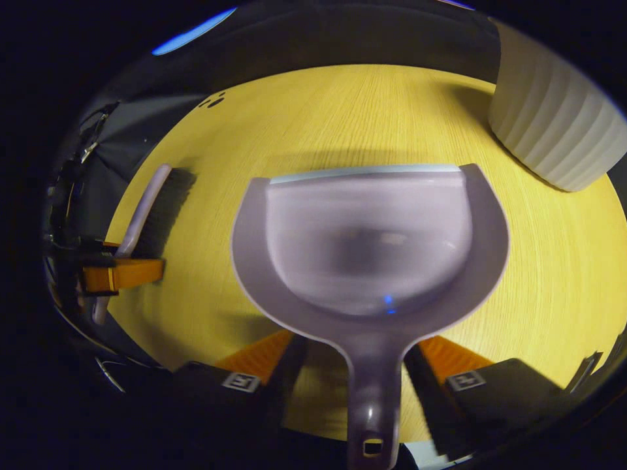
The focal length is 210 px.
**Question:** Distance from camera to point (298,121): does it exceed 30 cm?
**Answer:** No.

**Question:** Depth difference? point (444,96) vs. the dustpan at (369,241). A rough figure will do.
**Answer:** The difference in camera distance, point (444,96) minus the dustpan at (369,241), is 5 cm.

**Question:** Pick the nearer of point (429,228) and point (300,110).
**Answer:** Of point (429,228) and point (300,110), the lower depth value goes to point (429,228).

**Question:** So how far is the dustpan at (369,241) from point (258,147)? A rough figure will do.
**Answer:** The real-world distance between the dustpan at (369,241) and point (258,147) is approximately 20 cm.

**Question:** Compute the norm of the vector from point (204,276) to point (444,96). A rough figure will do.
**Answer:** Straight-line distance, point (204,276) to point (444,96): 41 cm.

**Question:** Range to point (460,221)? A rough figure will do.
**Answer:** Point (460,221) lies at roughly 13 cm from the camera.

